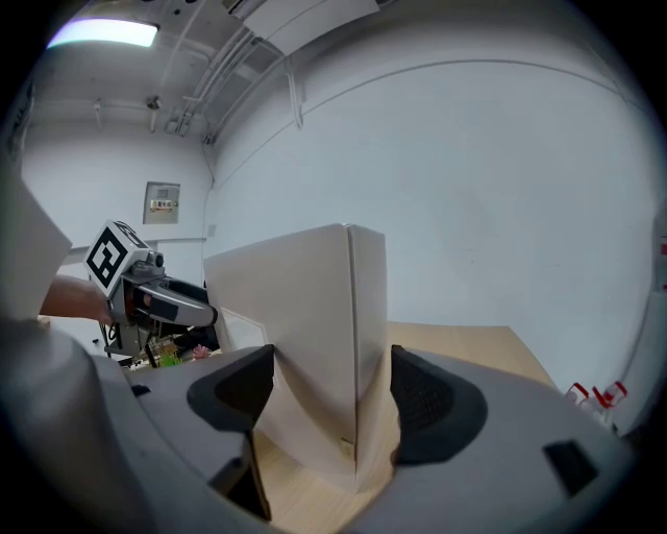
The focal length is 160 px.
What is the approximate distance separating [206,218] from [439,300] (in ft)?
8.354

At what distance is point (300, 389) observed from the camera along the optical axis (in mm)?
88

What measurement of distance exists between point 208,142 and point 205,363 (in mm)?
2976

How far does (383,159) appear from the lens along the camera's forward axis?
25.01 inches

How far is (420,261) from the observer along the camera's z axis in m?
0.612

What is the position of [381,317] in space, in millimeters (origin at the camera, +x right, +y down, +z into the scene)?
(28, 28, 87)

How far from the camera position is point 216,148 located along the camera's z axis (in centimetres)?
163.2

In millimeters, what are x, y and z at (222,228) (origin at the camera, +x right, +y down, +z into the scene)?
(-1281, -466, 1575)

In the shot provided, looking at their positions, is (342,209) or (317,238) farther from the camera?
(342,209)

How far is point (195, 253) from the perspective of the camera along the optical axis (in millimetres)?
1640

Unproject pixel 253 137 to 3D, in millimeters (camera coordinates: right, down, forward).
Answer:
(-766, -1271, 1158)

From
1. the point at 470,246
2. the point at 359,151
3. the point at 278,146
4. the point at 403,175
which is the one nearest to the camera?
the point at 470,246

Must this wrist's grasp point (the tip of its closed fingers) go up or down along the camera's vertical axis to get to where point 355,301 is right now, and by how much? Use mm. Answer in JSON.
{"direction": "up", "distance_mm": 40}

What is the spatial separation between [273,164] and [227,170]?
0.964 m

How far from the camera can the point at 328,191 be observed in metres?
0.807

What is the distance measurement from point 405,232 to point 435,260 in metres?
0.169

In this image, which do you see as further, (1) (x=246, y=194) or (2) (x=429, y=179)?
(1) (x=246, y=194)

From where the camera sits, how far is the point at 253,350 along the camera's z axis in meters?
0.076

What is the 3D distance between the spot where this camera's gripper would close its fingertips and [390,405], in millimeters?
294

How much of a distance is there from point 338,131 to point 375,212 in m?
0.545

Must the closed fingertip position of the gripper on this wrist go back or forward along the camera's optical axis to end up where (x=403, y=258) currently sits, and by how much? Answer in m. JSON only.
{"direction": "forward", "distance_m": 0.541}

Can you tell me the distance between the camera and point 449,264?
54.9 cm

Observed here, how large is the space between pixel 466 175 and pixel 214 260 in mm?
814

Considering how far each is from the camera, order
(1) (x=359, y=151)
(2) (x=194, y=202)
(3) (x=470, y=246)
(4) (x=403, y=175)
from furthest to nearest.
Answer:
(2) (x=194, y=202), (1) (x=359, y=151), (4) (x=403, y=175), (3) (x=470, y=246)

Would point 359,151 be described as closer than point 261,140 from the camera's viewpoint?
Yes

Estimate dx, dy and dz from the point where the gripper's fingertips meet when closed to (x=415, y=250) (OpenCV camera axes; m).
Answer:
(0.351, -0.131, 0.512)

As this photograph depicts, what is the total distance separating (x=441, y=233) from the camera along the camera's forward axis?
1.819 ft
